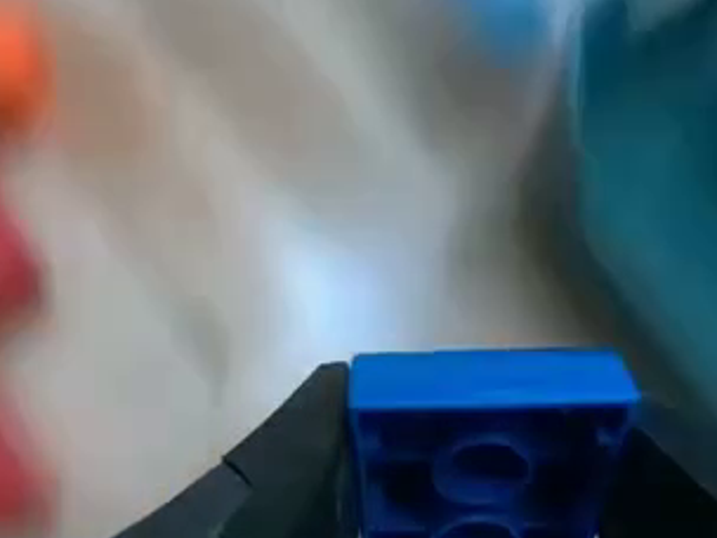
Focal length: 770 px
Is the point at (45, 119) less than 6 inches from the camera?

nope

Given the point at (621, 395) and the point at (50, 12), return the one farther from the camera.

point at (50, 12)

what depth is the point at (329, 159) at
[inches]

10

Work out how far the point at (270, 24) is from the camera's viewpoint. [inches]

10

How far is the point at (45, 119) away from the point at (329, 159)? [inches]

3

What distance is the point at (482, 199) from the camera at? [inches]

10

